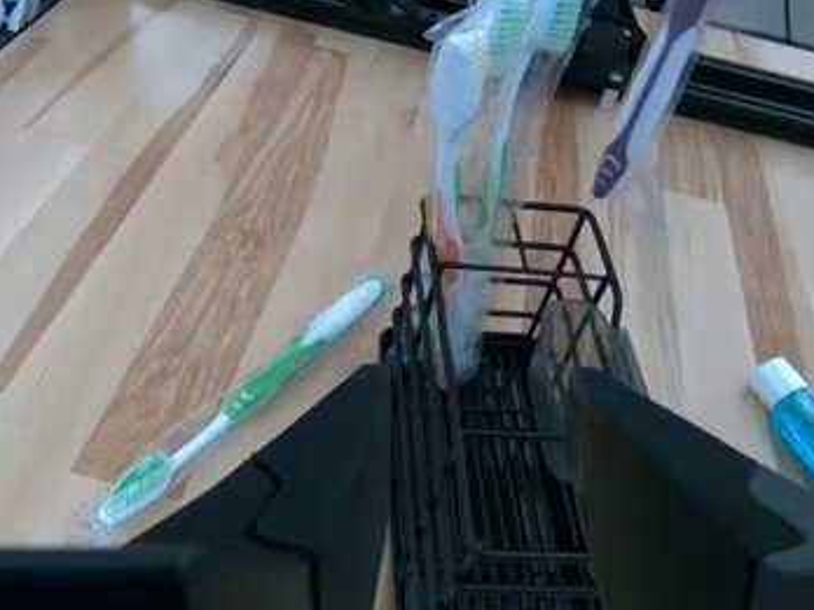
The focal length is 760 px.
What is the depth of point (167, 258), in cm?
39.6
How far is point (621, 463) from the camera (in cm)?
8.3
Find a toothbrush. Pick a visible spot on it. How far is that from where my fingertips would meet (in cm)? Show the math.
Where the fingertips would meet: pixel (480, 398), depth: about 10.9 cm
Toothbrush: pixel (143, 482), depth: about 30.4 cm
Forward = object depth - fingertip depth = 30.4 - 10.9 = 19.5 cm
Right of the fingertips: about -11.6 cm
Down from the fingertips: about 6.7 cm
Total distance = sqrt(forward^2 + right^2 + down^2) = sqrt(19.5^2 + (-11.6)^2 + 6.7^2) = 23.7 cm
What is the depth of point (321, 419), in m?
0.085
